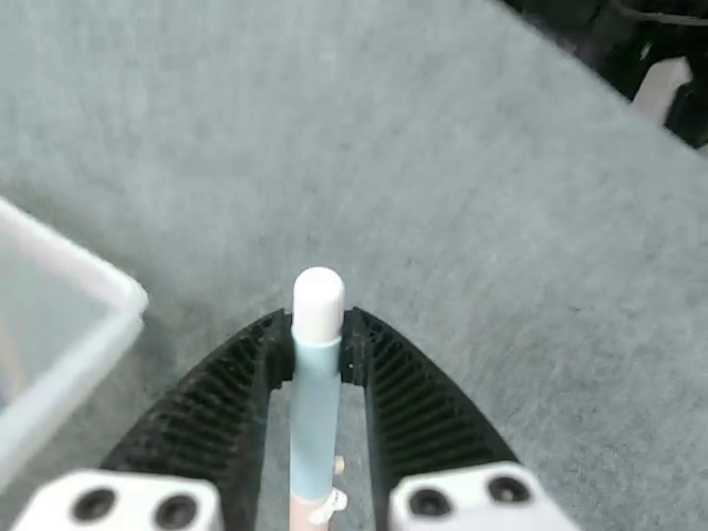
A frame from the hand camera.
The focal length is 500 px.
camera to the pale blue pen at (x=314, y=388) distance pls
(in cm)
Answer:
It's about 13.6 cm away.
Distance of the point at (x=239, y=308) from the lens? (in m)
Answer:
Approximately 0.298 m.
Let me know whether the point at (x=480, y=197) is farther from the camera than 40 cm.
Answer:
no
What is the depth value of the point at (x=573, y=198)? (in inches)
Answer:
13.7 in or so.
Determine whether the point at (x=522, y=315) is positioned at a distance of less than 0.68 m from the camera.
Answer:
yes
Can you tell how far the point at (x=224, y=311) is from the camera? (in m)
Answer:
Roughly 0.296 m.
